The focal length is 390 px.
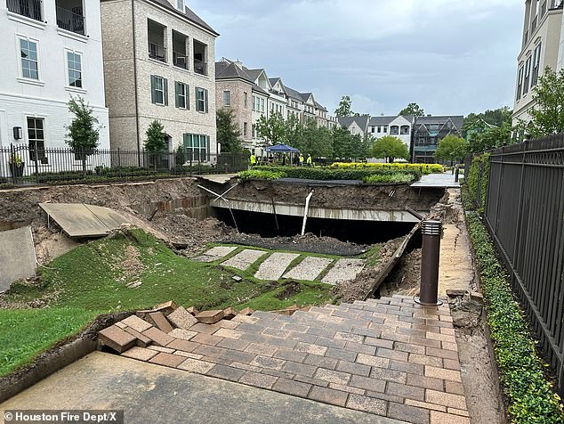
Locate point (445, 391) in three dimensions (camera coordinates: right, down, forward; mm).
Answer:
(1218, 1338, 2891)

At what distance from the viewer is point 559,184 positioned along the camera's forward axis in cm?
314

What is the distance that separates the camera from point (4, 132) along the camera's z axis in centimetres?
1736

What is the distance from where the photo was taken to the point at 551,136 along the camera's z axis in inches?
143

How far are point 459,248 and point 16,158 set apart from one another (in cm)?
1644

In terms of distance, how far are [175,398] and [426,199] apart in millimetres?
18442

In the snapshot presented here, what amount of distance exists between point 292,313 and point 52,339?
113 inches

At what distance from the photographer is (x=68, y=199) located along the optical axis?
44.8 feet

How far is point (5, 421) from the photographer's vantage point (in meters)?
2.50

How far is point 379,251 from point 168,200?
35.2 feet

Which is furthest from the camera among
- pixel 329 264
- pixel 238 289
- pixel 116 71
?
pixel 116 71

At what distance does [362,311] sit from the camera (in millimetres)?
4859

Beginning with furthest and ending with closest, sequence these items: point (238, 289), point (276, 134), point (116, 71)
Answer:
point (276, 134)
point (116, 71)
point (238, 289)

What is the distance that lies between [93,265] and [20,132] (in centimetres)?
1218

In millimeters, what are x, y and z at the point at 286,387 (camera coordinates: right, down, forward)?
(30, 1317, 2902)

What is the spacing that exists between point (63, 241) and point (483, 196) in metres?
11.1

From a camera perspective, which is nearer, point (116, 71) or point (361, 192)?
point (361, 192)

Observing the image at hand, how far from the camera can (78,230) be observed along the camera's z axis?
10914 millimetres

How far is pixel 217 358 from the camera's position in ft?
11.0

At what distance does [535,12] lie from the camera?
22.9 m

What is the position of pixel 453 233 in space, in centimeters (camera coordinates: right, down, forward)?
(425, 54, 961)

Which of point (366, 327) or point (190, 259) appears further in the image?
point (190, 259)
